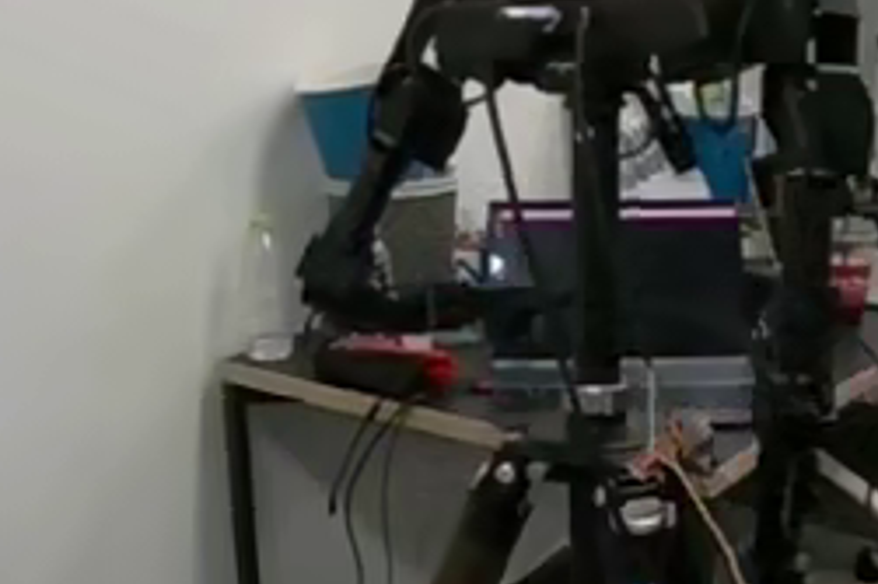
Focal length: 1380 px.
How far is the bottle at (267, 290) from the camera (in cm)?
202.7
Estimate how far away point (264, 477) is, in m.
2.100
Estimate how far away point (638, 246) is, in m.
1.951
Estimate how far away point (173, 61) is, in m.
1.816
